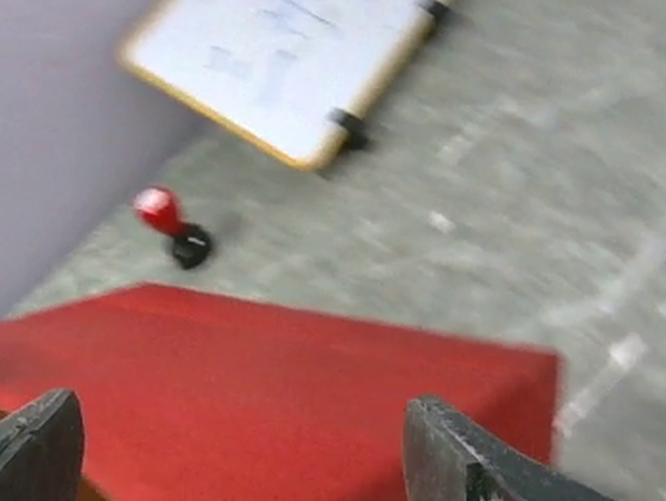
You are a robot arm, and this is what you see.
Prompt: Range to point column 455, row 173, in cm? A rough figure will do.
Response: 62 centimeters

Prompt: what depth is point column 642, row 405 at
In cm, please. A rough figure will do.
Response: 44 centimeters

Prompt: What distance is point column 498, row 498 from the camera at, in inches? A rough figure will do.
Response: 4 inches

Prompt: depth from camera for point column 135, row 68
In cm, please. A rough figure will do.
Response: 68 centimeters

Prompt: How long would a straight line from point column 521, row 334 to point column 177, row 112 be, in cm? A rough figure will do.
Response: 47 centimeters

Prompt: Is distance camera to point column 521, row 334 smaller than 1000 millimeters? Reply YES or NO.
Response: YES

